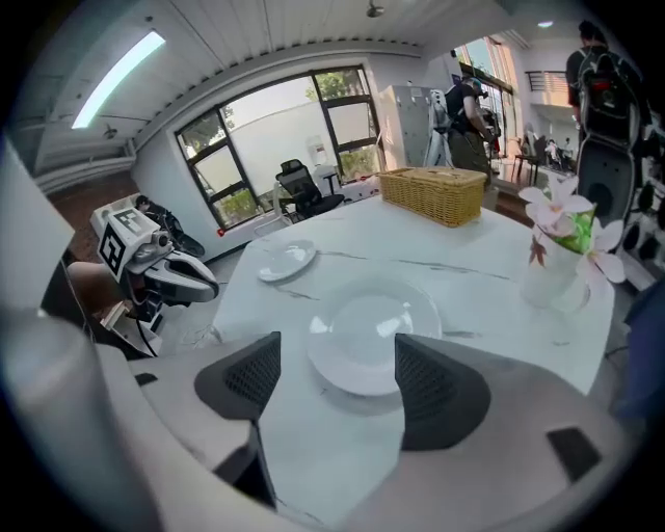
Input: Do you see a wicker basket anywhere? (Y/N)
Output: Y
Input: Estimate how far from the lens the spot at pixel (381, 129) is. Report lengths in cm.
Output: Roughly 237 cm from the viewpoint.
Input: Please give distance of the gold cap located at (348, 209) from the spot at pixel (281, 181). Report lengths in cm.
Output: I'd need a view that shows the gold cap, and this one doesn't.
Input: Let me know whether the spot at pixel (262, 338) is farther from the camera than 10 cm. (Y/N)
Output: N
